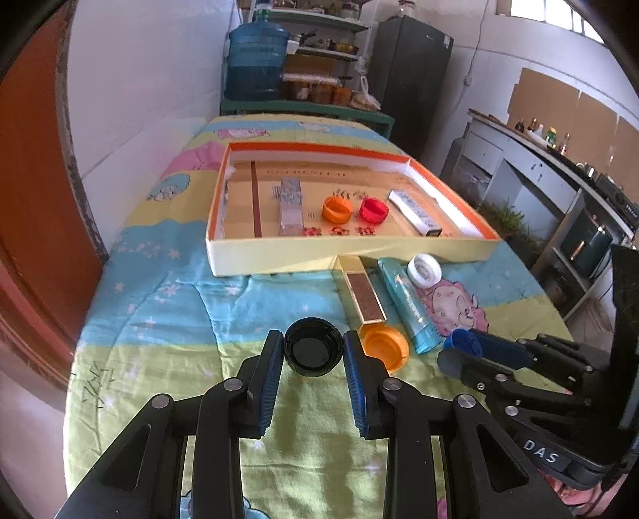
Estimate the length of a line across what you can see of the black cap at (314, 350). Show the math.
Physical size ≈ 3.1 cm
Endpoints: (314, 317), (314, 377)
Apparent size = 377 - 317 = 60 px
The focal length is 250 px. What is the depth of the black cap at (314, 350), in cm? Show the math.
Distance from the camera = focal length * physical size / apparent size = 250 * 3.1 / 60 = 12.9 cm
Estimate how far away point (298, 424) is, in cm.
11.2
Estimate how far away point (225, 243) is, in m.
0.15
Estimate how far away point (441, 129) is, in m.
1.88
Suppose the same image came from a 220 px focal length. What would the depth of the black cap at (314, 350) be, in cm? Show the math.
Distance from the camera = focal length * physical size / apparent size = 220 * 3.1 / 60 = 11.4 cm
